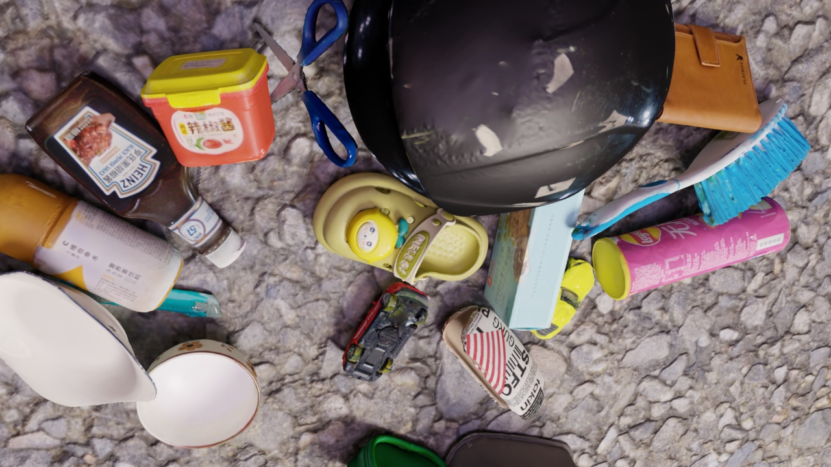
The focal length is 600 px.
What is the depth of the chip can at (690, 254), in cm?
68.2
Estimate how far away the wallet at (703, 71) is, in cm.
60.0
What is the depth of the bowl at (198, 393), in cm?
59.6
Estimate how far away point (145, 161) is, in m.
0.496
